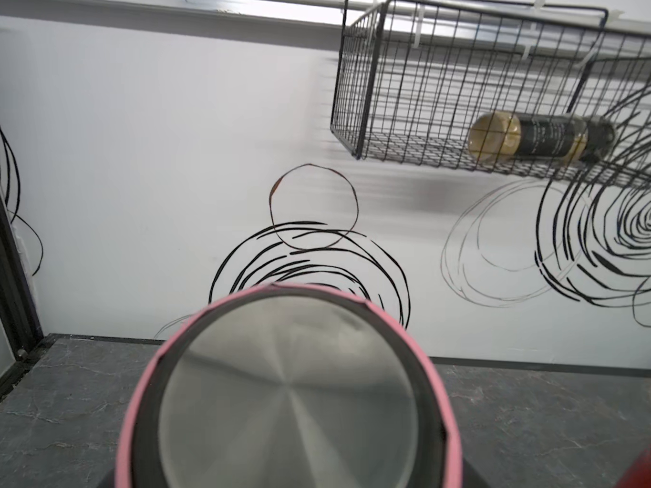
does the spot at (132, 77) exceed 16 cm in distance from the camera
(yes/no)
Yes
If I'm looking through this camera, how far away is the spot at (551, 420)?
Around 45.7 cm
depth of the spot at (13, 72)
Around 32.3 cm
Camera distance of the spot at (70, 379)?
Around 37.5 cm
